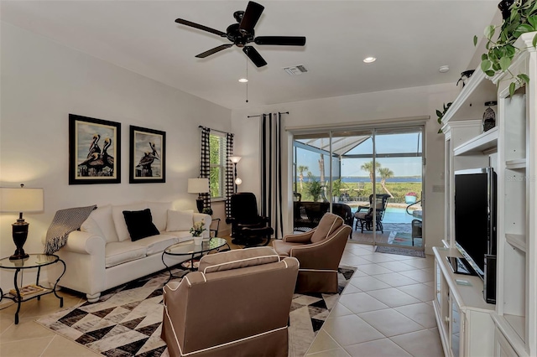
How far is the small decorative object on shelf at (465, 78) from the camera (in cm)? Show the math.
Edge pixels: (474, 69), (462, 88)
Actual size: about 22.6 cm
Size in pixels = sqrt((474 - 462)^2 + (88 - 69)^2) = 22 px
Focal length: about 290 px
Depth = focal length * actual size / size in pixels = 290 * 22.6 / 22 = 297.9 cm
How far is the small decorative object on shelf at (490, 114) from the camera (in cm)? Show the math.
Edge pixels: (490, 101), (488, 130)
Actual size: about 23.2 cm
Size in pixels = sqrt((490 - 488)^2 + (130 - 101)^2) = 29 px
Depth = focal length * actual size / size in pixels = 290 * 23.2 / 29 = 232.0 cm
